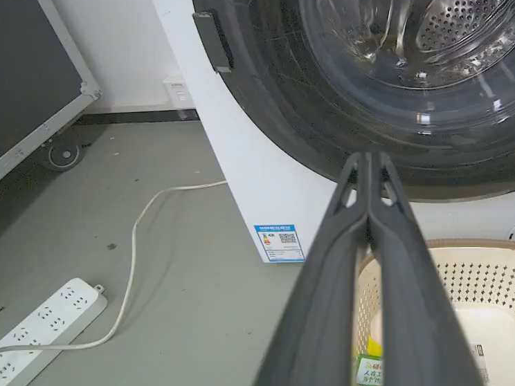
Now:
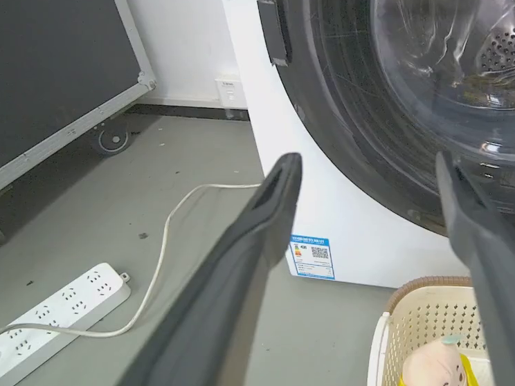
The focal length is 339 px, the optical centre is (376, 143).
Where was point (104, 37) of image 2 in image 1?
[38, 50]
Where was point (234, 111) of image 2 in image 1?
[186, 112]
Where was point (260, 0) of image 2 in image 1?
[195, 14]
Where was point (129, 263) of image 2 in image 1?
[101, 274]
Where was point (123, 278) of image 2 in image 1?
[98, 290]
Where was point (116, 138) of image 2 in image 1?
[67, 152]
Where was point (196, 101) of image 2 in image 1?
[146, 106]
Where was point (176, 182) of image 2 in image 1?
[137, 190]
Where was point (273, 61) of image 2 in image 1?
[216, 69]
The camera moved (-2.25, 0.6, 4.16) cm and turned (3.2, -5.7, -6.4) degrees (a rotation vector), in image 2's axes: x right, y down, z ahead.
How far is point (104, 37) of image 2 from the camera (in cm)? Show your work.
Same point in image 1: (38, 50)
Lens distortion: too large to triangulate
Depth by eye ≈ 86.0 cm
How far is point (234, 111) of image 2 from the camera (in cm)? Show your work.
Same point in image 1: (186, 112)
Lens distortion: small
Without the rotation = (186, 112) rotated by (-3.2, 5.7, 6.4) degrees = (232, 114)
Shift in y = 114 - 111 = 3 px, too small to triangulate
Depth by eye ≈ 110.8 cm
